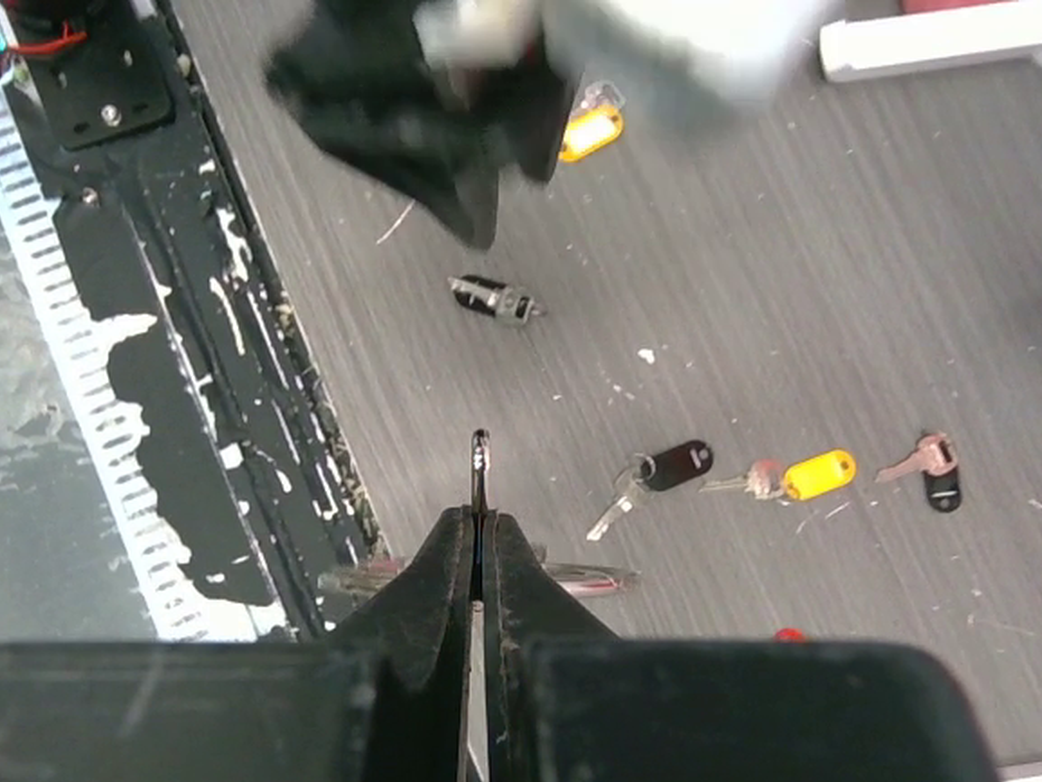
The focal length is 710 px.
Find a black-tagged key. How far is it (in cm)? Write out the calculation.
Position in the image: (672, 468)
Endpoints: (640, 479), (712, 453)
Size in the image = √((712 - 640)² + (479 - 453)²) = 77 px
Real size ≈ 4.8 cm
Depth = focal length × real size / size in the image = 710 × 4.8 / 77 = 44.3 cm
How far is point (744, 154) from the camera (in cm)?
45.6
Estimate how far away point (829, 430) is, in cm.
44.5
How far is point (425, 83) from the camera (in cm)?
17.5
